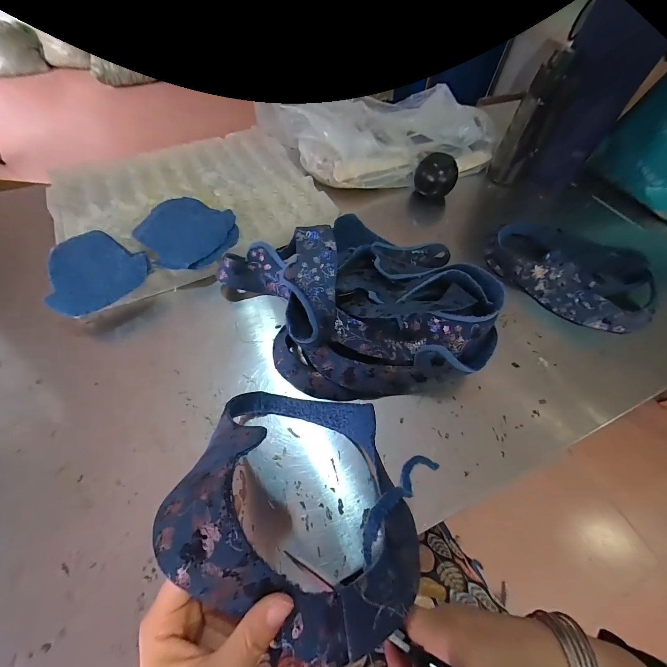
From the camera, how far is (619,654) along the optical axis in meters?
0.213

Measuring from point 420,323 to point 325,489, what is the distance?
0.219m

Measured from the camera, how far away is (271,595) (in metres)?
0.161

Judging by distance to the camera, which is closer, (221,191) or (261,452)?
(261,452)

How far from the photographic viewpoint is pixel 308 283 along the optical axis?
37.7 cm

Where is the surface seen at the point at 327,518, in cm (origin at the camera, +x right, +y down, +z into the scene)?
(-0.7, 19.0, 29.6)

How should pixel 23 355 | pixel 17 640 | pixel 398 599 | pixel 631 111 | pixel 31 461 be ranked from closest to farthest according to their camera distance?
pixel 398 599 → pixel 17 640 → pixel 31 461 → pixel 23 355 → pixel 631 111

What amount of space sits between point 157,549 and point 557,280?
22.92 inches

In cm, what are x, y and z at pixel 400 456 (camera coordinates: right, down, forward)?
(8.1, 14.8, 34.7)

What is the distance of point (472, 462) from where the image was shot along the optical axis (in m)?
0.329

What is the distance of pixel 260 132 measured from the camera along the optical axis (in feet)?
2.249

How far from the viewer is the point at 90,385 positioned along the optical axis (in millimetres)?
370

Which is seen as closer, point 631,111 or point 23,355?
point 23,355

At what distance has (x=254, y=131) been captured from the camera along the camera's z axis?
2.262 ft

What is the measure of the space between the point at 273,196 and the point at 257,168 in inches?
4.05

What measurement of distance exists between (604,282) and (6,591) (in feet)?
3.062

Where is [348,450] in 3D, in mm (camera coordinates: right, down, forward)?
(17, 134, 329)

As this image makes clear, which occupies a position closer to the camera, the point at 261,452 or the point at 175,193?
the point at 261,452

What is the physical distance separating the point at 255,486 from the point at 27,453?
0.845 feet

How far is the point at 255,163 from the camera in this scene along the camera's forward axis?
61.9 cm

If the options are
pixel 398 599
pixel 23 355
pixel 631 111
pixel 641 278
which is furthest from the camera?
pixel 631 111

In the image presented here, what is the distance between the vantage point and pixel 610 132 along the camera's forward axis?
0.604 metres

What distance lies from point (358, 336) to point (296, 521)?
0.685ft
